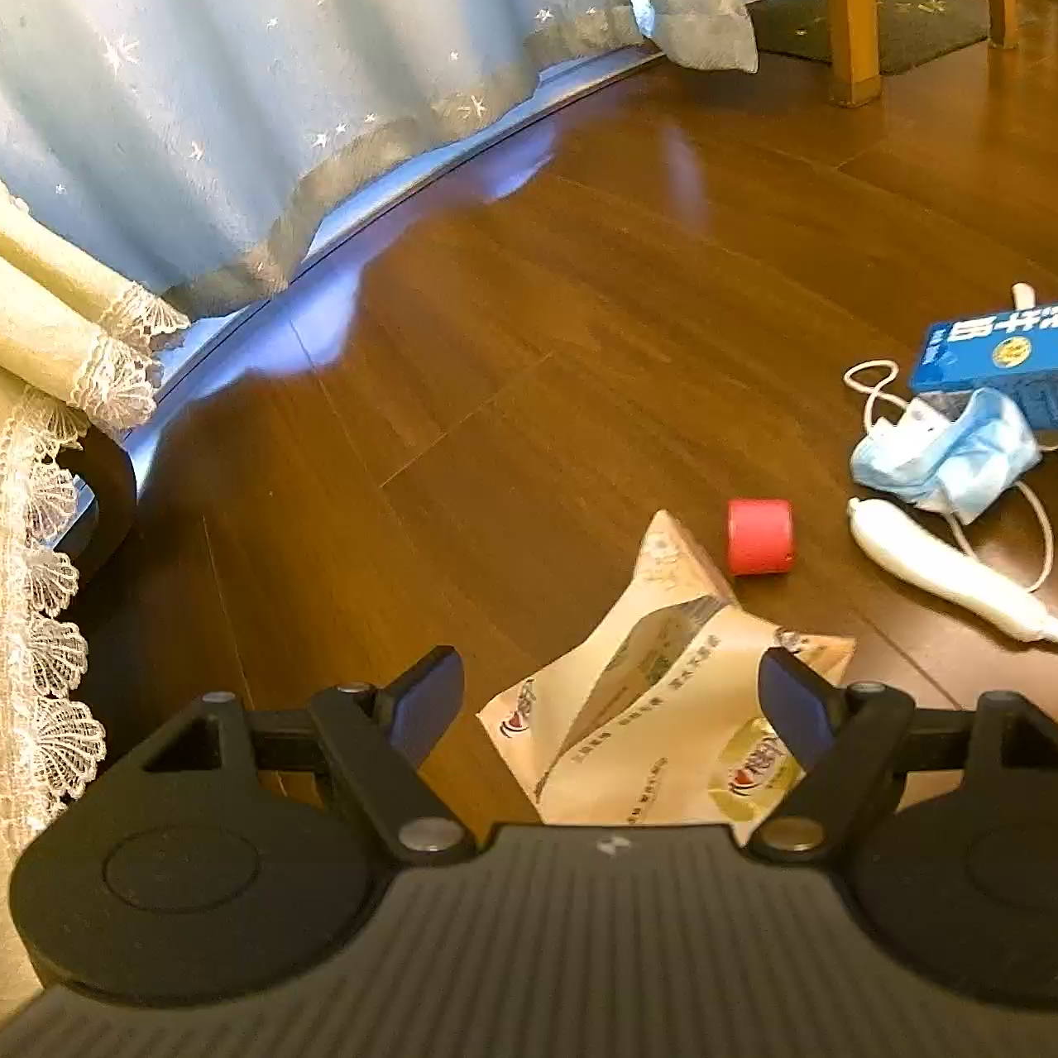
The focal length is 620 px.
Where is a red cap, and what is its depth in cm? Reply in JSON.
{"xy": [760, 534], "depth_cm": 26.0}
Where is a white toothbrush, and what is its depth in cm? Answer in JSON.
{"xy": [959, 579], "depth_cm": 23.8}
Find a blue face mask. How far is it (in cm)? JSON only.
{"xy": [946, 454], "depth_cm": 24.1}
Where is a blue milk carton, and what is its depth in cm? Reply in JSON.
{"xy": [1034, 360], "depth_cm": 21.0}
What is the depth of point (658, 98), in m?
0.577
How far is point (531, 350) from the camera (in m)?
0.399
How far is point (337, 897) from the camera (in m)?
0.047
